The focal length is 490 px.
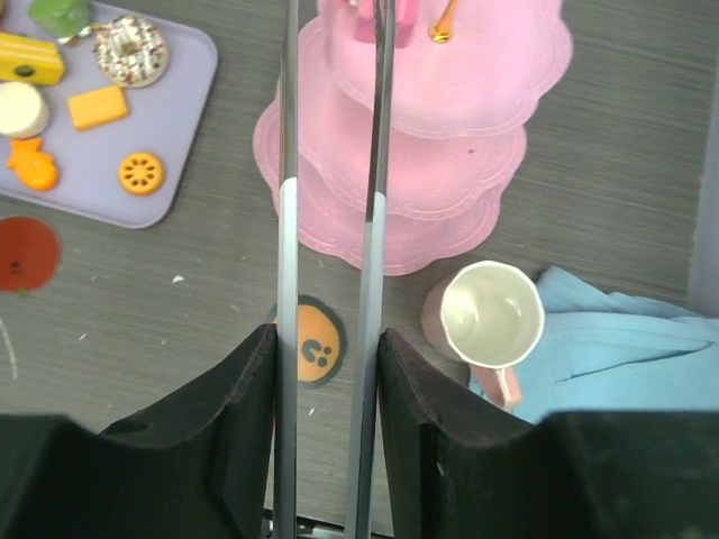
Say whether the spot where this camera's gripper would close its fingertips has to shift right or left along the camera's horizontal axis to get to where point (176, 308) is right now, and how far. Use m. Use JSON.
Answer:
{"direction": "left", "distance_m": 0.170}

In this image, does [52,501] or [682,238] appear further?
[682,238]

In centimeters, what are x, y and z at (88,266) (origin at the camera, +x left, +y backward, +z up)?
(26.9, -46.6, 0.3)

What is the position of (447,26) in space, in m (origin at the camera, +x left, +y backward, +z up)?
(-0.051, -0.287, 0.142)

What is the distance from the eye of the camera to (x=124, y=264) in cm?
47.0

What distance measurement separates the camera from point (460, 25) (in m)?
0.29

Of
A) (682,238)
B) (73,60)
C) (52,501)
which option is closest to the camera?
(52,501)

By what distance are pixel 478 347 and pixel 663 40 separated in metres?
0.42

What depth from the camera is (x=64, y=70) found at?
0.48 meters

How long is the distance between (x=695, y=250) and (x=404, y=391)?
22.01 inches

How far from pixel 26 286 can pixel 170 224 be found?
15.2 cm

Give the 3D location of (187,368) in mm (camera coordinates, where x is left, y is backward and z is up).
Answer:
(168, -462, -97)

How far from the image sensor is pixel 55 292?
1.509ft

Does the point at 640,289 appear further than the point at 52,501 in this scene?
Yes

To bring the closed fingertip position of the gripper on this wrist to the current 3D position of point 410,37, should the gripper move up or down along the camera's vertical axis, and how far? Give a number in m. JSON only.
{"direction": "up", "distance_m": 0.157}

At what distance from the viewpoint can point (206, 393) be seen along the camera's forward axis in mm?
87

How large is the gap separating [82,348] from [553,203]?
497 mm

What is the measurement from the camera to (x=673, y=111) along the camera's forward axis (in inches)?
21.55

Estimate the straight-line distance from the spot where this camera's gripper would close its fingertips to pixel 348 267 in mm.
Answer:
342

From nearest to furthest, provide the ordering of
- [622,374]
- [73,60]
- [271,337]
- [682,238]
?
1. [271,337]
2. [622,374]
3. [73,60]
4. [682,238]

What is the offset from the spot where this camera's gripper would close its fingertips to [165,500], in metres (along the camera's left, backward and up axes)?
(0.007, 0.105, -0.001)

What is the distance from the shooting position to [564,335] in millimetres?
451

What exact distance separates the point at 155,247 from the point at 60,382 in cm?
15.7

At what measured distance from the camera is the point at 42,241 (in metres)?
0.47

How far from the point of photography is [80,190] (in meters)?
0.47

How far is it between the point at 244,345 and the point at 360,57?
0.23 metres
